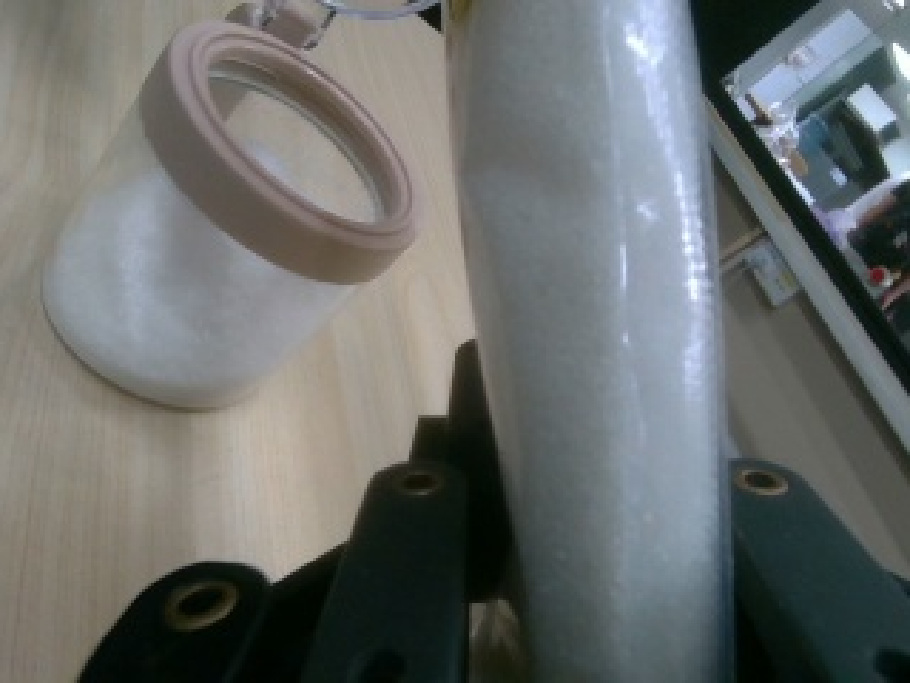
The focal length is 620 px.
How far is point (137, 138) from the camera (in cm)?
15.2
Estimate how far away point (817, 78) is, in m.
2.842
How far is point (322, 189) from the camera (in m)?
0.190
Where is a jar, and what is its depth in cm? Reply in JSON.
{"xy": [240, 214], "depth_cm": 14.5}
